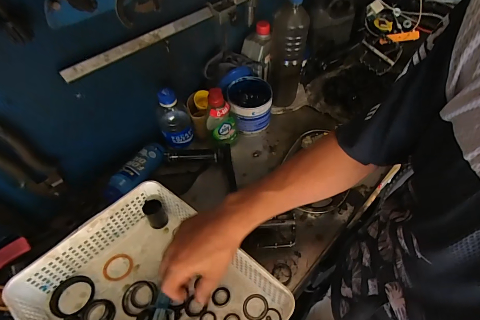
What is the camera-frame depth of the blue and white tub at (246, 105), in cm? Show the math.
Opposite edges: (249, 76), (249, 134)
Actual size across the view: about 13.5 cm
Apparent size = 134 - 76 = 58 px
Focal length: about 290 px
Distance from the camera = focal length * actual size / apparent size = 290 * 13.5 / 58 = 67.5 cm
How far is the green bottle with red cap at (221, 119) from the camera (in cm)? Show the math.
Opposite edges: (213, 87), (225, 143)
Actual size across the view: about 12.0 cm
Apparent size = sqrt((225 - 213)^2 + (143 - 87)^2) = 57 px
Distance from the camera = focal length * actual size / apparent size = 290 * 12.0 / 57 = 61.1 cm
